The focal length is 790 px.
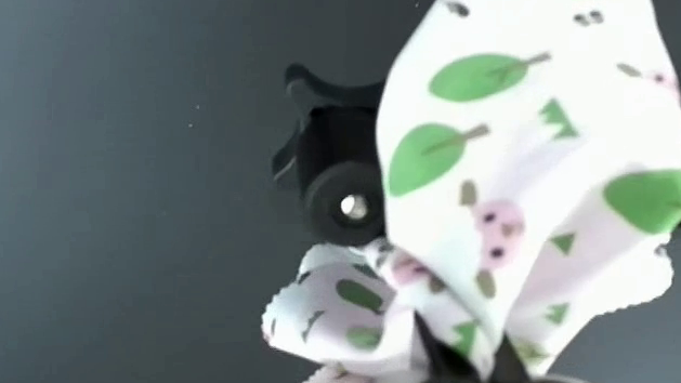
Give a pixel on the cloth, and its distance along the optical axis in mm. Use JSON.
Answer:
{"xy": [529, 127], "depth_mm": 152}

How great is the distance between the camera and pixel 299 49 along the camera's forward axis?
413 millimetres

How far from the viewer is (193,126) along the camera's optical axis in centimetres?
42.8

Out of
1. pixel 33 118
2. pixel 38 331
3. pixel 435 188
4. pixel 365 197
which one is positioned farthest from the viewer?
pixel 38 331

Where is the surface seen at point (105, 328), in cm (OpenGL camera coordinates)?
(-15.0, -8.7, -49.7)

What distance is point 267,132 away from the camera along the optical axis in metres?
0.44

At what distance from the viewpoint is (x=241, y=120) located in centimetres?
43.1

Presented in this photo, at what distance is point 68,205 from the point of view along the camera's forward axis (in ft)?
1.46

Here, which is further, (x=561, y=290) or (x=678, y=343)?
(x=678, y=343)

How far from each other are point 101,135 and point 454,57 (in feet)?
0.99

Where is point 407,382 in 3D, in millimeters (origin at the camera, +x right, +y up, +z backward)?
(13, -37, -151)

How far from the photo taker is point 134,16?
15.49 inches

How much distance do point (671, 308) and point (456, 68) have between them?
17.64 inches

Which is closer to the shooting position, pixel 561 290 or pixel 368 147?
pixel 561 290

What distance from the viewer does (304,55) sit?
0.42m

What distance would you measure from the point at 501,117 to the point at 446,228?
2.4cm

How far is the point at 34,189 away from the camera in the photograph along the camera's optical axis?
1.434 ft

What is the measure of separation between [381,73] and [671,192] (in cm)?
28.5
